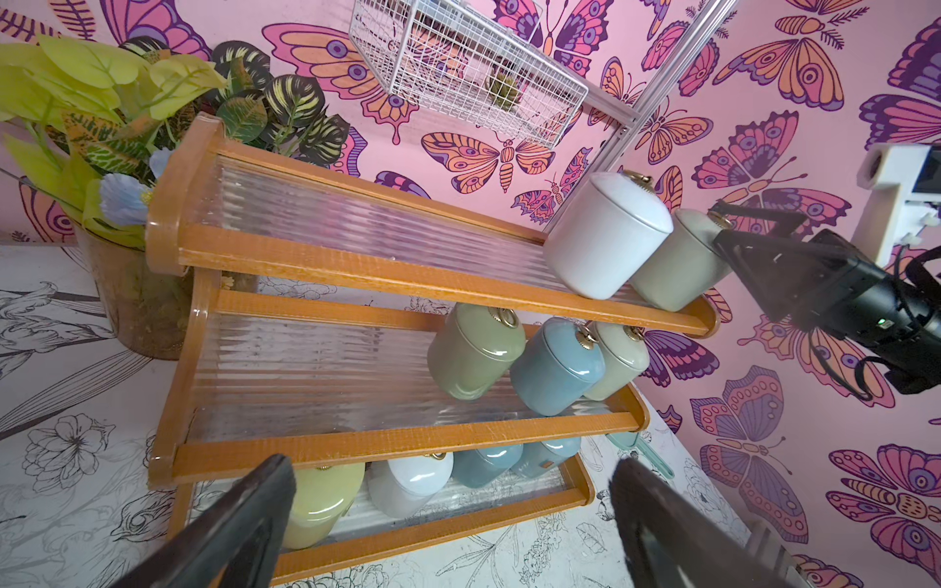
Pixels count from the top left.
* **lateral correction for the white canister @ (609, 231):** Right
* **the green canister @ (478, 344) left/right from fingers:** 2.0 cm to the right
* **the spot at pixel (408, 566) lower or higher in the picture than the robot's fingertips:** Lower
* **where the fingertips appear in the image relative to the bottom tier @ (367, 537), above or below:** Above
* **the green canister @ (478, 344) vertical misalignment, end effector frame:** 8.0 cm down
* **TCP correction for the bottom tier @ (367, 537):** 8.8 cm to the left / 27.5 cm down
